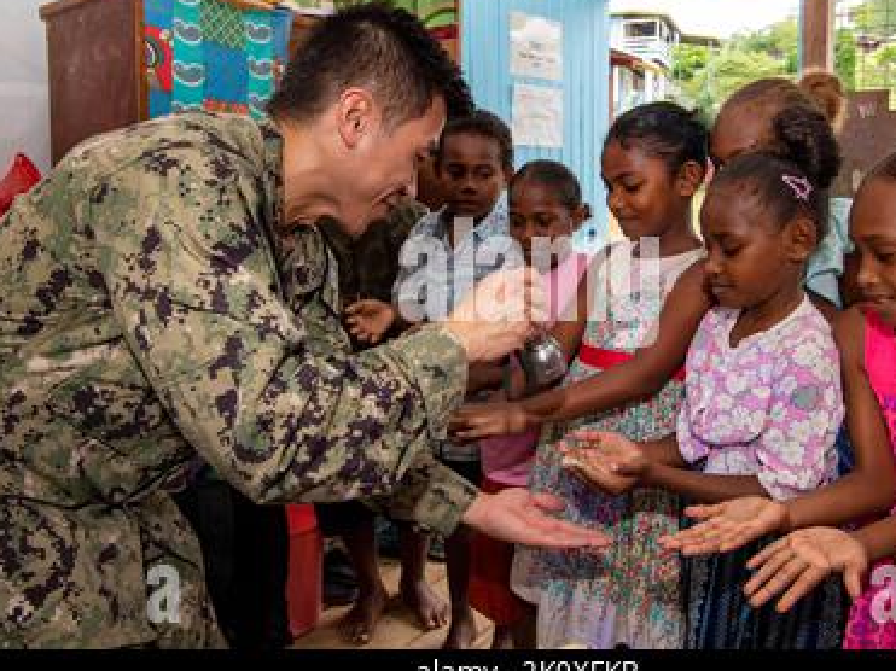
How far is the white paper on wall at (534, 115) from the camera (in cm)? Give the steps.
Edge pixels: (537, 84), (537, 147)
Actual size: about 32.3 cm
Size in pixels = 147 - 84 = 63 px
Focal length: about 880 px
Depth = focal length * actual size / size in pixels = 880 * 32.3 / 63 = 451.2 cm
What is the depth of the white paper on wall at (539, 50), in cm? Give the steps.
Edge pixels: (535, 15), (535, 79)
Actual size: about 32.4 cm
Size in pixels = 79 - 15 = 64 px
Depth = focal length * actual size / size in pixels = 880 * 32.4 / 64 = 445.5 cm
